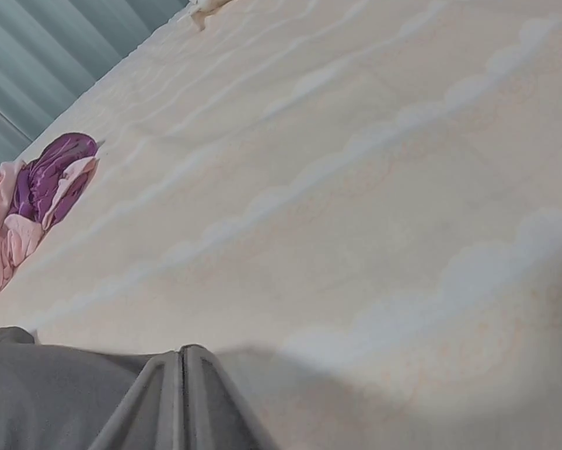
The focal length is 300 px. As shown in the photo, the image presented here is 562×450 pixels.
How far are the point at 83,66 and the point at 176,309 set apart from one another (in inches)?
64.34

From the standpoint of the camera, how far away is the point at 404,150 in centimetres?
13.2

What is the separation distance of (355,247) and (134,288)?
12.0 centimetres

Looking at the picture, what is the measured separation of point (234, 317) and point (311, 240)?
0.044 m

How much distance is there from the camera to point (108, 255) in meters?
0.189

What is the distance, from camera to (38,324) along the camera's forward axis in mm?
178

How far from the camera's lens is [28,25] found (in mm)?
935

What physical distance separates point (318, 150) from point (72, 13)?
1.598 metres

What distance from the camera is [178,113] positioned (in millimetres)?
277

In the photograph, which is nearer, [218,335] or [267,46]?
[218,335]

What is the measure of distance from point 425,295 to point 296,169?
86 mm

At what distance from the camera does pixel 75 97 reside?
1.273 m

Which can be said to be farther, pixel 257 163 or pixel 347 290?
pixel 257 163

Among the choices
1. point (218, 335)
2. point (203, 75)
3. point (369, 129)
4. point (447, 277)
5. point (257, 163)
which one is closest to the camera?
point (447, 277)

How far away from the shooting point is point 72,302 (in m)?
0.175

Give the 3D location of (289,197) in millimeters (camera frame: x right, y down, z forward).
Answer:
(4, -13, 147)

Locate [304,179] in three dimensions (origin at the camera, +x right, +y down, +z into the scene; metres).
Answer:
(0.012, -0.022, 0.150)

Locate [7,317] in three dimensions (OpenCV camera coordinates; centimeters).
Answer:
(-25.0, 9.9, 20.5)

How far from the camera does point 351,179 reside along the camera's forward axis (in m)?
0.136

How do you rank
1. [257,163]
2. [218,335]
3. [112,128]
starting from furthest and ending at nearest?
[112,128] → [257,163] → [218,335]

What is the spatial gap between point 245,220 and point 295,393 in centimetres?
8.3

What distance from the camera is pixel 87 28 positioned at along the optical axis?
106.9 centimetres

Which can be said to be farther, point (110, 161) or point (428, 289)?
point (110, 161)
